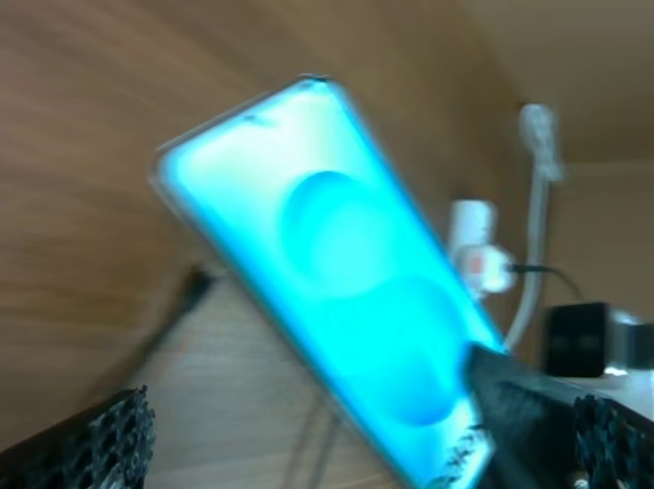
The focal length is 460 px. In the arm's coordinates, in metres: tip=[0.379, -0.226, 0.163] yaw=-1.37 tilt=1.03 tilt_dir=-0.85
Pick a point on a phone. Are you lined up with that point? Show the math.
Phone: at (276, 177)
Where the gripper would land if lowered straight down: (35, 328)
Error right in the image ≈ 0.018 m
Error up in the image ≈ 0.057 m
Image right, in the arm's axes = (cos(yaw), sin(yaw)) = (cos(-1.37), sin(-1.37)) = (0.199, -0.980)
Image up, in the arm's axes = (-sin(yaw), cos(yaw)) = (0.980, 0.199)
Move = error right · image right + error up · image up = 0.018 · (0.199, -0.980) + 0.057 · (0.980, 0.199) = (0.059, -0.006) m
Goal = tip + move = (0.379, -0.226) + (0.059, -0.006) = (0.438, -0.232) m
Length of the move = √(0.059² + (-0.006)²) = 0.059 m
Lined up (within 0.02 m)? 0.059 ≥ 0.02, so no
